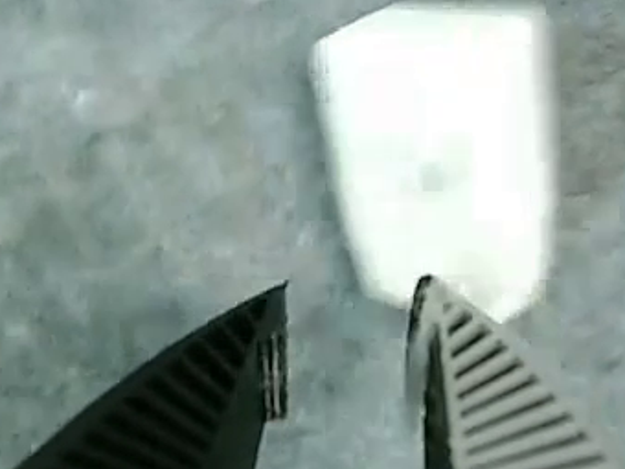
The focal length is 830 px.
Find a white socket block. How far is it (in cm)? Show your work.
Location: (432, 91)
Endpoints: (330, 164), (554, 159)
Apparent span = sqrt((554 - 330)**2 + (164 - 159)**2) = 224 px
Physical span ~ 4.0 cm
Distance from the camera = focal length * physical span / apparent span = 830 * 4.0 / 224 = 14.8 cm
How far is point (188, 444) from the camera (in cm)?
9.7
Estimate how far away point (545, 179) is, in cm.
15.0
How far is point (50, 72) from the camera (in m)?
0.146
